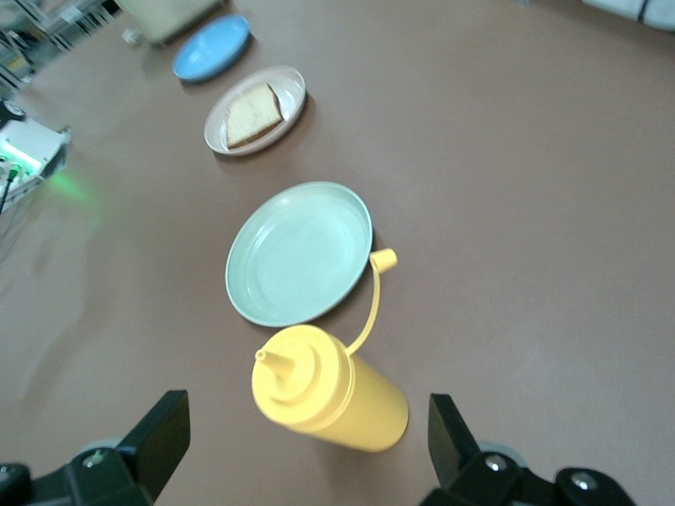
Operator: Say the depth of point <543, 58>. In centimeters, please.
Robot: 52.4
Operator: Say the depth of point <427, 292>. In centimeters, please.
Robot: 42.2
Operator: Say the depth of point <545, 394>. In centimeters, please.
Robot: 33.3
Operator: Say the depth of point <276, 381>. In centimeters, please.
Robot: 23.9
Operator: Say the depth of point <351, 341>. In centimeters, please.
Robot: 42.7
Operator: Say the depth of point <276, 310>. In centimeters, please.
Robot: 47.4
